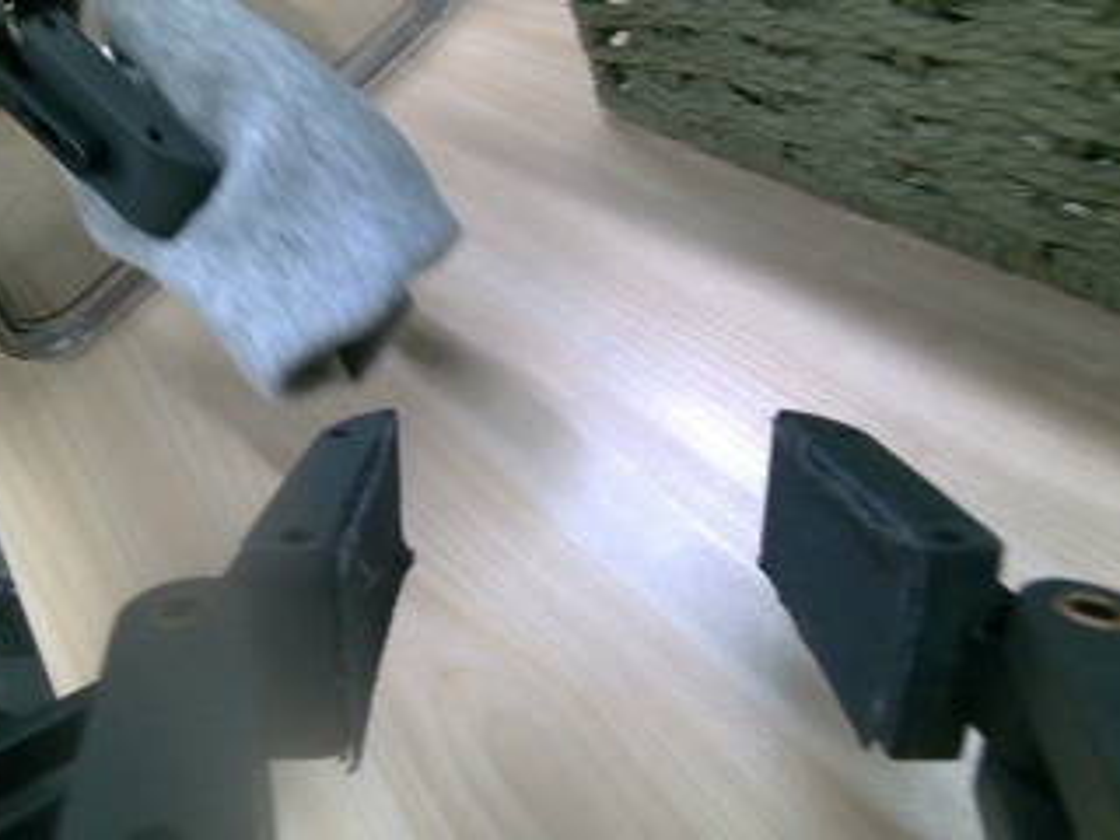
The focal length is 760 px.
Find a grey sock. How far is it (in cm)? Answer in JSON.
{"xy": [292, 257], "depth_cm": 13.4}
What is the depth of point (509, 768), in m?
0.132
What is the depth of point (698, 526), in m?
0.142
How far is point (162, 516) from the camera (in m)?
0.192
